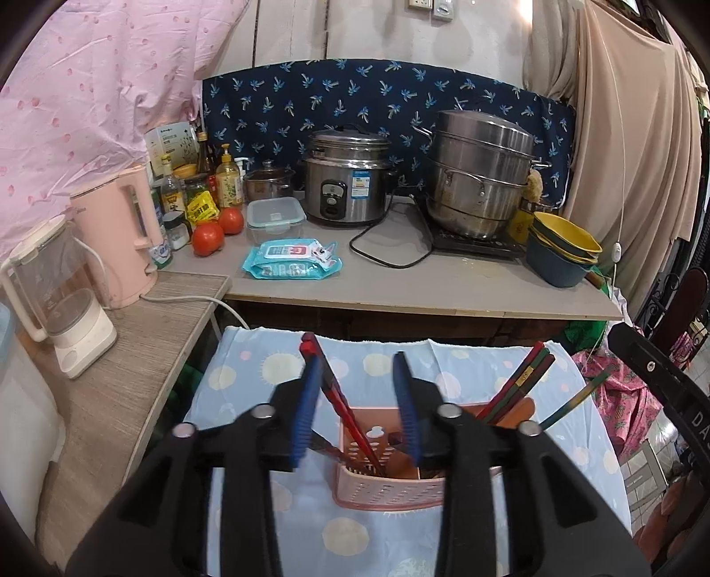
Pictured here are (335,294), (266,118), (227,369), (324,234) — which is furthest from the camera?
(266,118)

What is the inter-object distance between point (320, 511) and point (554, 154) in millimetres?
1171

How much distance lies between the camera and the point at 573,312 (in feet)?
1.704

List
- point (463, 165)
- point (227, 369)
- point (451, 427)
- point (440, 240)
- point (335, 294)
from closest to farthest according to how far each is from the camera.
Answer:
point (451, 427), point (227, 369), point (335, 294), point (463, 165), point (440, 240)

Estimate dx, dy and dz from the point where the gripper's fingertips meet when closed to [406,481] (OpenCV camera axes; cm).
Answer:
(3.5, 9.9, 2.1)

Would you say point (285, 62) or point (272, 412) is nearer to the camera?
point (272, 412)

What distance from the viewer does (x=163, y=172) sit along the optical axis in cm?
58.0

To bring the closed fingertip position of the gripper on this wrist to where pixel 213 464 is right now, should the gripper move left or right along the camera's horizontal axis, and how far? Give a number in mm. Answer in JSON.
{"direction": "left", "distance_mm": 43}

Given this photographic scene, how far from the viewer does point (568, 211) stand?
793 mm

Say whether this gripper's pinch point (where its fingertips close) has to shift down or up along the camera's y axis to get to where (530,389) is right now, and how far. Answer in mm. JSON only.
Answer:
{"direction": "down", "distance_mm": 48}

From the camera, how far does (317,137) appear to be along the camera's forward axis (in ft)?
2.096

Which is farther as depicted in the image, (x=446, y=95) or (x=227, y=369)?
(x=446, y=95)

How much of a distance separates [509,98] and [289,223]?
35.18 inches

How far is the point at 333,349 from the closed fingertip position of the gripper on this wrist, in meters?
0.306

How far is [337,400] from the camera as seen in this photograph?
17.5 cm

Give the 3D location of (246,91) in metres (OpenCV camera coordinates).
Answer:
(-0.391, -0.704, 0.731)

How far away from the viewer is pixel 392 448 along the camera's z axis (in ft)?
0.795

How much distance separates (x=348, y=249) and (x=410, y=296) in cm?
21.0

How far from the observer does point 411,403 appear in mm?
85

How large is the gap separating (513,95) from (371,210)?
2.366 ft

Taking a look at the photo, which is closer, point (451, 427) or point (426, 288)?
point (451, 427)

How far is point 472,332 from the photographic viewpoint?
2.227 ft

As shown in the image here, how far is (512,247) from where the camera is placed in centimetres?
66.5

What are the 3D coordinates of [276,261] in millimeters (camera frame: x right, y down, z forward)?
(-158, -53, 523)

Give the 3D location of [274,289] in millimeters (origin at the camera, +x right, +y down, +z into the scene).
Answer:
(-159, 2, 517)

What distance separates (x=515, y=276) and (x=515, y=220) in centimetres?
26.2

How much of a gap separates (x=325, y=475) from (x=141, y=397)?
0.863ft
